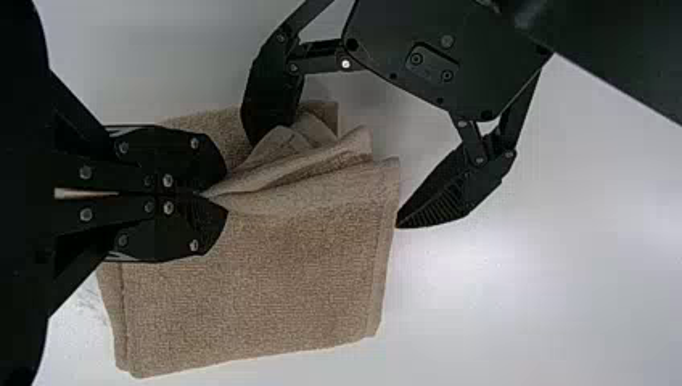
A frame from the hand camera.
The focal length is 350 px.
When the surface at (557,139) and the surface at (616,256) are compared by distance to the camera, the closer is the surface at (557,139).
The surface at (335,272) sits 24.2 centimeters from the camera.
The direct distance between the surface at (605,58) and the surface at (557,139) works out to 21.0 centimeters.
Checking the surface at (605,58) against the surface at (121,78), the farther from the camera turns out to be the surface at (121,78).
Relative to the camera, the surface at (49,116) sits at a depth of 11.1 centimeters.
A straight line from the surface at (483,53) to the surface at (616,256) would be 34.7 centimeters long.
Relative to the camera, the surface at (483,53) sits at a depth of 14.8 centimeters.
